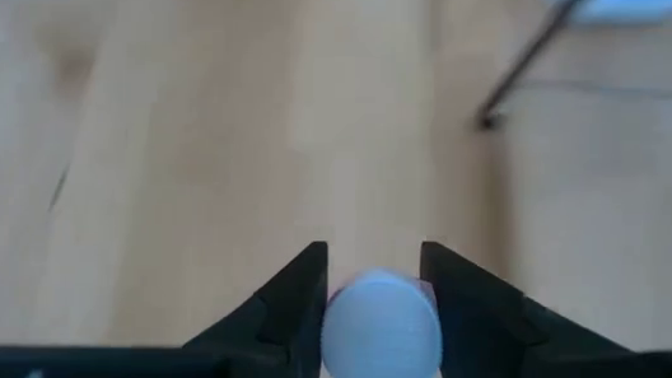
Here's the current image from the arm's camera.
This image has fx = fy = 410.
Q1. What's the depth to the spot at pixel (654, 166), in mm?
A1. The camera is 233 millimeters from the spot at pixel (654, 166).

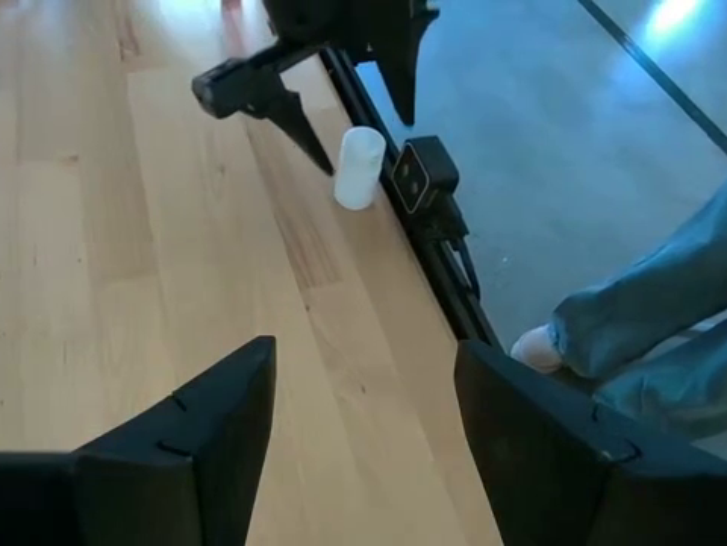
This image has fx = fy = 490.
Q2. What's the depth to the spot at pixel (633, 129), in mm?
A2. The camera is 1841 millimeters from the spot at pixel (633, 129).

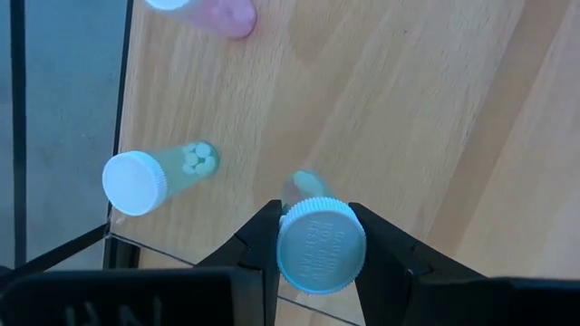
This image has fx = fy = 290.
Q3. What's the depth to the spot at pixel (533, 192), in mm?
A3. The camera is 185 millimeters from the spot at pixel (533, 192).

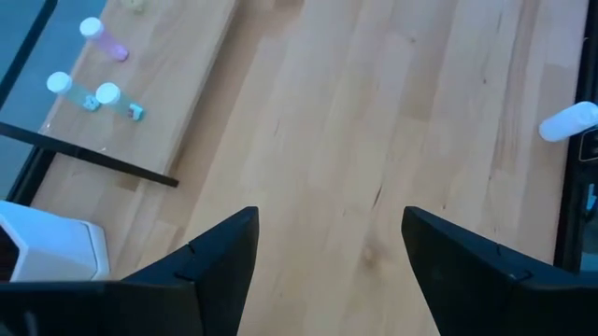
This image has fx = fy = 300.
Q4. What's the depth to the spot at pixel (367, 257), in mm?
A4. The camera is 396 millimeters from the spot at pixel (367, 257).

